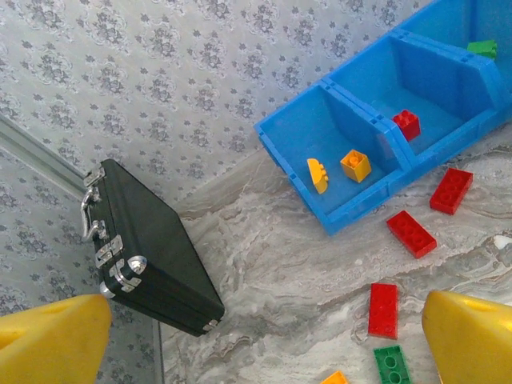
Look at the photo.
The green brick at x=392, y=366 sits, compared with the black case at x=154, y=274, to the right in the photo.
the on-screen vertical direction for getting the green brick at x=392, y=366 to the black case at x=154, y=274 is up
